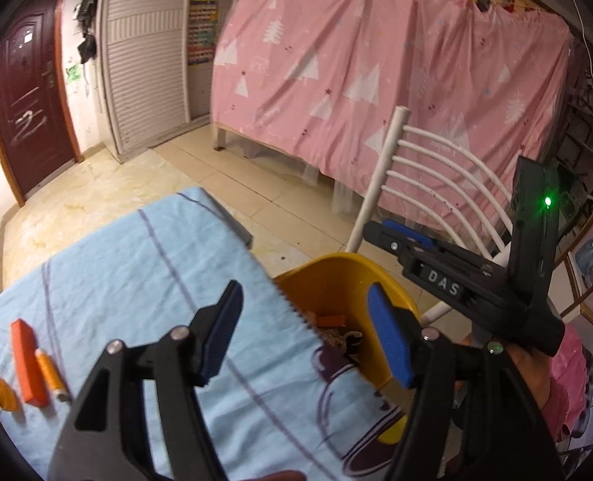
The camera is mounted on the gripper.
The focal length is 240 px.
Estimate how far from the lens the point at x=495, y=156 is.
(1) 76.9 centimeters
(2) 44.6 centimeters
1
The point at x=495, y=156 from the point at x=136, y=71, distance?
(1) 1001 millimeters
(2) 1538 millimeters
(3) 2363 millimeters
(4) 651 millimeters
3
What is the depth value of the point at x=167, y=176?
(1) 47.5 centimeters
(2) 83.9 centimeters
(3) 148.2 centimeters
3
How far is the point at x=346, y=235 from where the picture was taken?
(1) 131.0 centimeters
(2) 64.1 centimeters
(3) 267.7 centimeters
1
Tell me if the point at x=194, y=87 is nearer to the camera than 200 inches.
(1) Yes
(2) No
1
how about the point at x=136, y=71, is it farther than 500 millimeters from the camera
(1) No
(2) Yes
2
